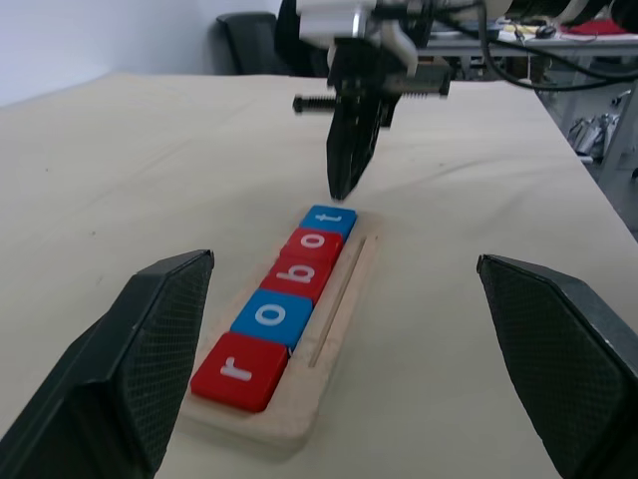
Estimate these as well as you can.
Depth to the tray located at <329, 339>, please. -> roughly 0.192m
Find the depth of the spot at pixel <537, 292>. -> roughly 0.077m
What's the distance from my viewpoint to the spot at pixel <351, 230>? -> roughly 0.281m
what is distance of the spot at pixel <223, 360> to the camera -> roughly 0.174m
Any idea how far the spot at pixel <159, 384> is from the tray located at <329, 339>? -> roughly 0.129m
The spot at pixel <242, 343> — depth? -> roughly 0.182m
